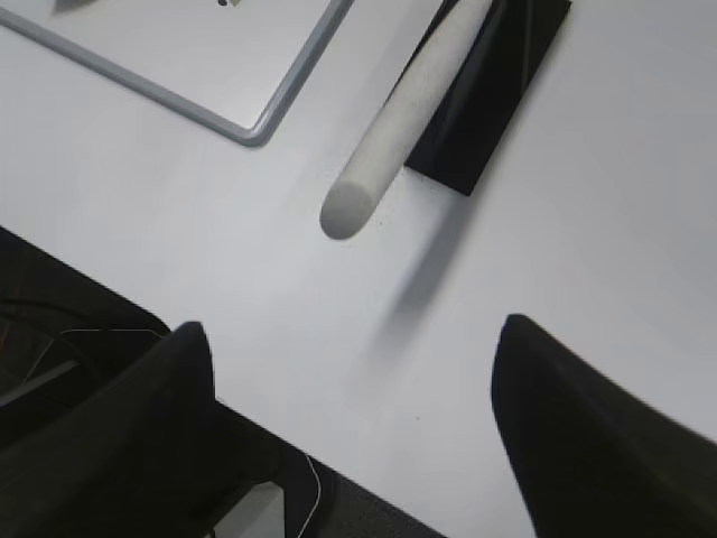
Query: how far ahead along the gripper direction is the handle at pixel (398, 124)
I need it in metres. No need to be exact. Reply in plain English.
Result: 0.10 m along the approach axis.
Query: would 0.1 m of forward travel leave the gripper short of the stand at pixel (493, 101)
Result: yes
Query: Lateral offset direction of the handle at pixel (398, 124) relative to the TCP: left or right? Reply in plain English.
Result: Should be right.
Query: To get my fingers lined up with the stand at pixel (493, 101), which way and how far do I move sideways, in metres? No need to be exact. Reply in plain English.
Result: 0.09 m to the right, approximately.
Query: camera image wise should i go up or down to be aiming at the handle at pixel (398, 124)
Reply in plain English.
Result: Go up to aim at the handle at pixel (398, 124).
